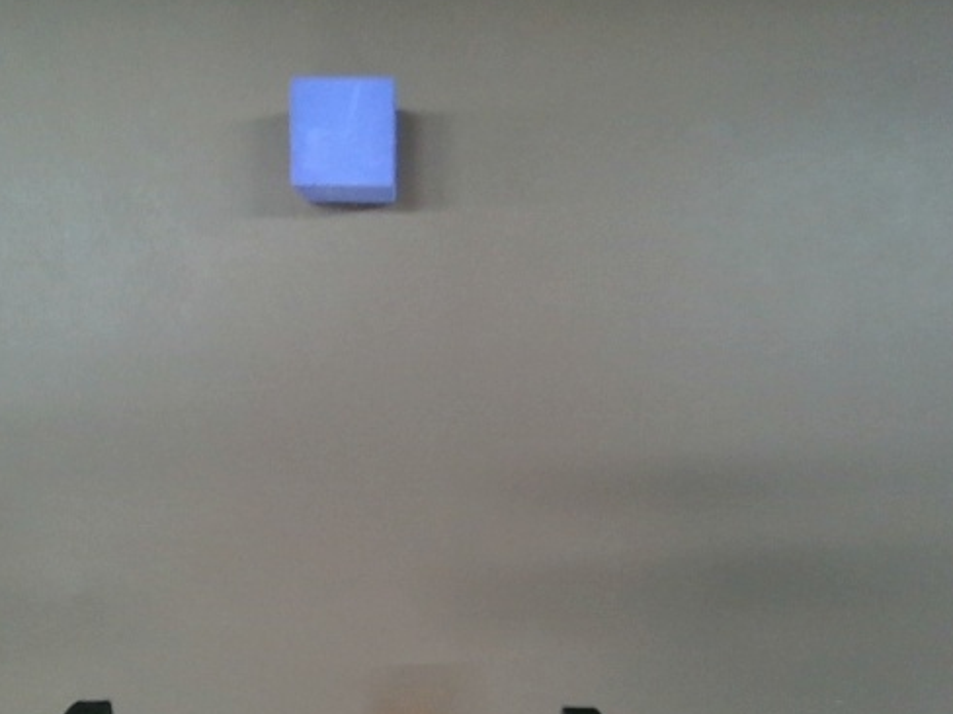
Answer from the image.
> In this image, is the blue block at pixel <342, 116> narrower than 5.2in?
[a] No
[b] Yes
[b] Yes
